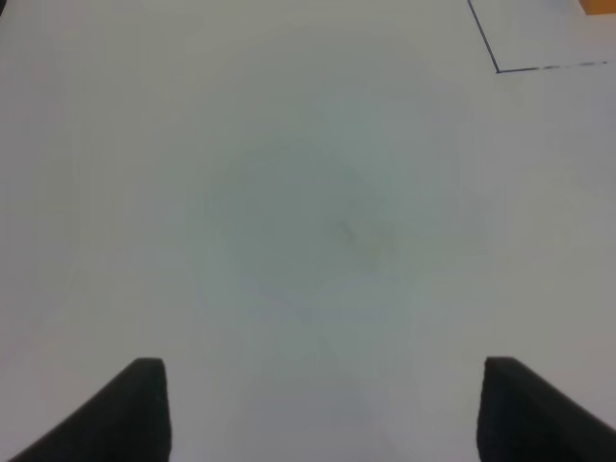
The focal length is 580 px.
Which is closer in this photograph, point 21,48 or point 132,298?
point 132,298

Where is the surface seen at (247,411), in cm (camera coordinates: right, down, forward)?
(-3.4, 10.5, 33.8)

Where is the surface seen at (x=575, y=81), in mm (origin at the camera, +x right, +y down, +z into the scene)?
(220, -120, 485)

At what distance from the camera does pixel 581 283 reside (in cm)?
37.9

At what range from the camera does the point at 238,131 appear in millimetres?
464

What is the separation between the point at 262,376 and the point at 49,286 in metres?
0.156

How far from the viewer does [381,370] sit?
0.350 metres

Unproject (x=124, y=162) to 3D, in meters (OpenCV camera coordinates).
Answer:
(-0.139, -0.050, 0.448)

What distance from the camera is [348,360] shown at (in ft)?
1.161

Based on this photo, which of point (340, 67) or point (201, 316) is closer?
point (201, 316)

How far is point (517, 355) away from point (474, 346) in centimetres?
2.5

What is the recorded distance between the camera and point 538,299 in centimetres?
37.3

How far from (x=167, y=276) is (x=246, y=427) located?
115 mm

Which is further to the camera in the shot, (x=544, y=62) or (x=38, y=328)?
(x=544, y=62)

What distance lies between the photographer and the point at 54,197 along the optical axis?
42.9cm

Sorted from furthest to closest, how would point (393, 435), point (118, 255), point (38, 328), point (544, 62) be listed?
point (544, 62), point (118, 255), point (38, 328), point (393, 435)

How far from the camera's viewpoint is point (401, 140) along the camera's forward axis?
17.88 inches

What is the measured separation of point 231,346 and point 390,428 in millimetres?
106

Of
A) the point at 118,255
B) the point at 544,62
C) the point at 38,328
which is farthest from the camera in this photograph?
the point at 544,62

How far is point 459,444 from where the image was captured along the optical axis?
325mm

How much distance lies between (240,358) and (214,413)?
1.38 inches

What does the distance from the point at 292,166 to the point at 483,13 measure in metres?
0.246

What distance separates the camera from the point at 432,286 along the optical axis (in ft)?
1.250
